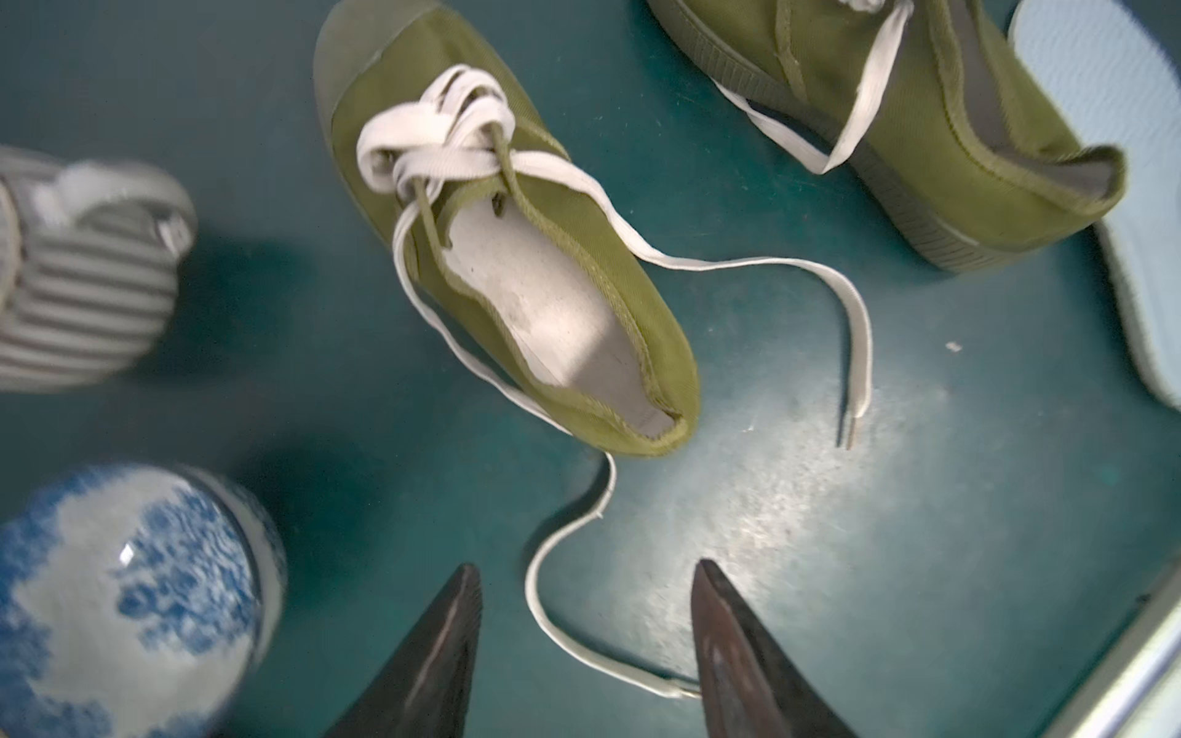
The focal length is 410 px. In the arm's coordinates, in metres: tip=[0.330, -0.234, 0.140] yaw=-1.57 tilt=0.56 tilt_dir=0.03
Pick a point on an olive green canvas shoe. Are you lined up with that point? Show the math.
Olive green canvas shoe: pixel (904, 78)
Going straight down, the gripper lands at: (589, 480)
Gap right in the image ≈ 0.130 m
Gap up in the image ≈ 0.162 m
Image right, in the arm's axes = (cos(yaw), sin(yaw)) = (cos(-1.57), sin(-1.57)) = (0.001, -1.000)
Image up, in the arm's axes = (-sin(yaw), cos(yaw)) = (1.000, 0.001)
Move = gap right × image right + gap up × image up = 0.130 × (0.001, -1.000) + 0.162 × (1.000, 0.001) = (0.162, -0.130) m
Goal = tip + move = (0.330, -0.234) + (0.162, -0.130) = (0.492, -0.364) m
Distance to move = √(0.162² + (-0.130)²) = 0.208 m
Lined up (within 0.02 m)? 0.208 ≥ 0.02, so no
